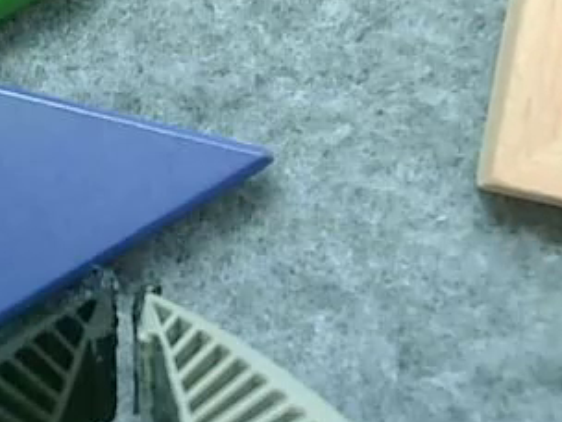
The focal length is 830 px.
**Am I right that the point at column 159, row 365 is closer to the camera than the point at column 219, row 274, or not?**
Yes.

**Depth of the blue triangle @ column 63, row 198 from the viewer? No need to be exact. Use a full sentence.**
Seen from the camera, the blue triangle @ column 63, row 198 lies at a depth of 5 in.

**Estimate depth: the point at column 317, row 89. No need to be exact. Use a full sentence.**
The distance from the camera to the point at column 317, row 89 is 5 in.

